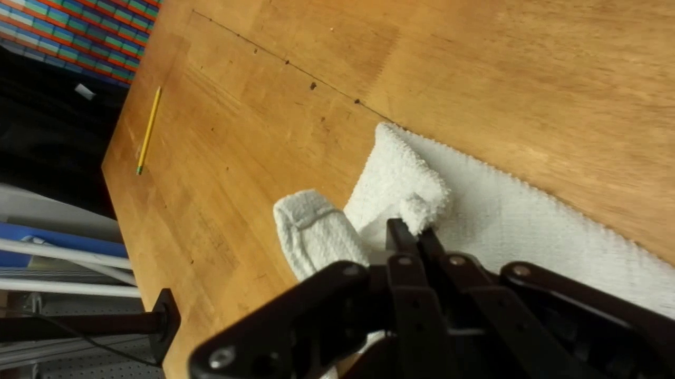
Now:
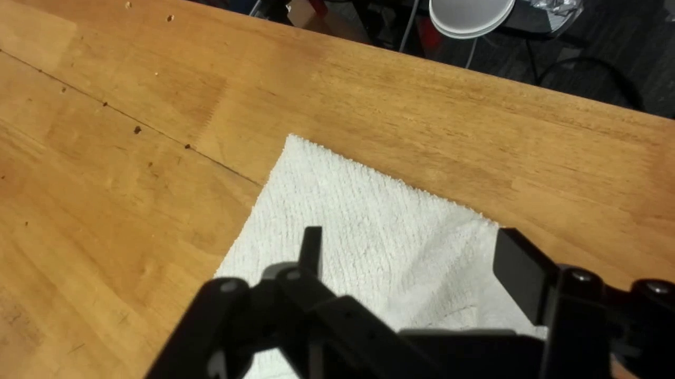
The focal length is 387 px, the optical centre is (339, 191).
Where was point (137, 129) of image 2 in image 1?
[313, 85]
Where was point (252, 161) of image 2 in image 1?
[421, 117]
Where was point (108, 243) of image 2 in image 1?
[286, 190]
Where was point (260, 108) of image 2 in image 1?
[433, 58]
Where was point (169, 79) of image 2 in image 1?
[343, 33]
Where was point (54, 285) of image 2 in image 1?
[245, 221]
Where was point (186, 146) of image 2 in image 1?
[356, 101]
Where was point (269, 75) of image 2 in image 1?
[445, 19]
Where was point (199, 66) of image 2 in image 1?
[372, 16]
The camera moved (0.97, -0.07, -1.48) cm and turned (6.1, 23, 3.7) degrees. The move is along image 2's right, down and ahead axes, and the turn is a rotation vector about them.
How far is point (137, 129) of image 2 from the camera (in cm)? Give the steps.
Same point in image 1: (313, 85)
Lens distortion: small
With the camera's turn undone = (313, 85) rotated by (-6.1, -23, -3.7) degrees = (139, 126)
Parallax in y = 126 - 129 = -3 px, too small to triangulate
Depth: about 40.2 cm
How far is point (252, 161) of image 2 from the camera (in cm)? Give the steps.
Same point in image 1: (421, 117)
Lens distortion: small
With the camera's turn undone = (421, 117) rotated by (-6.1, -23, -3.7) degrees = (260, 160)
Parallax in x = 260 - 252 = 8 px, too small to triangulate
Depth: about 33.2 cm
